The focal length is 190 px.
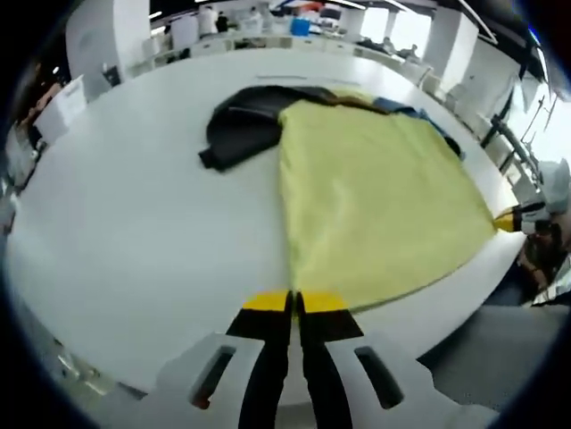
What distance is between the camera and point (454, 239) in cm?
16.5

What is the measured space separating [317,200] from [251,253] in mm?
77

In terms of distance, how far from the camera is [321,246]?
149 millimetres

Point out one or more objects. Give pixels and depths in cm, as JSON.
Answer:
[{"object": "garment", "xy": [374, 197], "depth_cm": 18.8}, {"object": "white bench", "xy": [135, 222], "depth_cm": 14.8}]

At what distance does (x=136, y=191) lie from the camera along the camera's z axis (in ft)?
0.557

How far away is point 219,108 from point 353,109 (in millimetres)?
232

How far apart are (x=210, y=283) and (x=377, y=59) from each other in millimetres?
3234

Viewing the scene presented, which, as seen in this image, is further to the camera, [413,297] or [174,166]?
[174,166]

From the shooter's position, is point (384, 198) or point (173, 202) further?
point (384, 198)

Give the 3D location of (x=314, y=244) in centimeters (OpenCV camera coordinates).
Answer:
(1.8, 2.7, 15.0)

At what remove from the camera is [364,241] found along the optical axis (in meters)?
0.156

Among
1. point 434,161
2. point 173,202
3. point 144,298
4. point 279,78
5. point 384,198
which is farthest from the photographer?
point 279,78

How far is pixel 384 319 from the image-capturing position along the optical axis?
121 millimetres

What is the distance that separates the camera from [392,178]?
0.207 meters

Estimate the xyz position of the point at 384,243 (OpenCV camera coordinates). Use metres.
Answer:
(0.083, 0.030, 0.157)

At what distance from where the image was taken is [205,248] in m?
0.145

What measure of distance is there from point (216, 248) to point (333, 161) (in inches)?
6.15

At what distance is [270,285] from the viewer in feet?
0.439
